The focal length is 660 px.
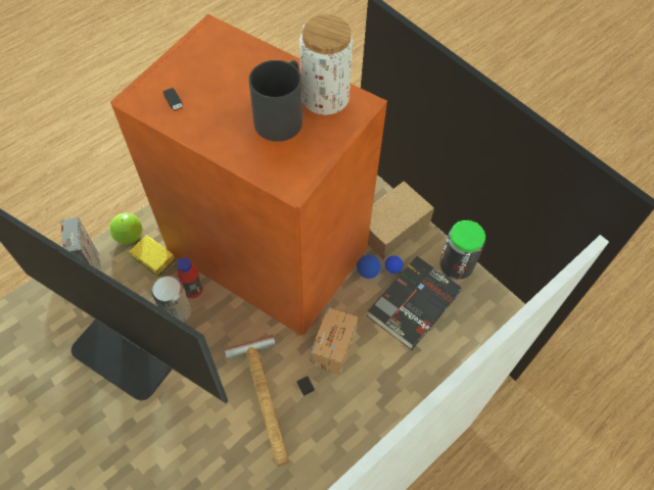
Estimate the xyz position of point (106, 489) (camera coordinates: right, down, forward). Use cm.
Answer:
(-43.9, 48.8, 131.0)

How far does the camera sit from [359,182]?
1256 mm

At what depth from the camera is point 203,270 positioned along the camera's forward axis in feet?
5.02

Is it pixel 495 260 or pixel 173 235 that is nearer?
pixel 173 235

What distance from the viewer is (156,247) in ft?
5.13

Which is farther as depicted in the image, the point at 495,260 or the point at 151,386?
the point at 495,260

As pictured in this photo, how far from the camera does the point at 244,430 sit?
1.37 meters

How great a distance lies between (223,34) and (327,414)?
2.620 feet

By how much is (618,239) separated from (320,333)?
0.74 meters

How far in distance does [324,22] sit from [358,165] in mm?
270

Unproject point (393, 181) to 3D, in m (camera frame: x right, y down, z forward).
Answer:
(0.225, -0.215, 2.208)

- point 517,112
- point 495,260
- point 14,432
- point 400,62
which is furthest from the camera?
point 495,260

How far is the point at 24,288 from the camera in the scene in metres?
1.53

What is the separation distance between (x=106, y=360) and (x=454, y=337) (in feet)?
2.54

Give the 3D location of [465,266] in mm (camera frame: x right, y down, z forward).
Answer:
(317, 50, 1504)

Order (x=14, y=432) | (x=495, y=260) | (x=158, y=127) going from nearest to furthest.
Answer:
(x=158, y=127) → (x=14, y=432) → (x=495, y=260)

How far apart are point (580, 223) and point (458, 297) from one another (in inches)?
14.60

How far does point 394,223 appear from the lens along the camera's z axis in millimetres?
1560

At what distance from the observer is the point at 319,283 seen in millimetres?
1372

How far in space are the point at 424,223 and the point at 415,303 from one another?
0.22 meters

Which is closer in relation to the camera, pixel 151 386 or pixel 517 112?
pixel 151 386

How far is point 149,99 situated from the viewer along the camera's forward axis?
1.15m

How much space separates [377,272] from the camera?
1.53m
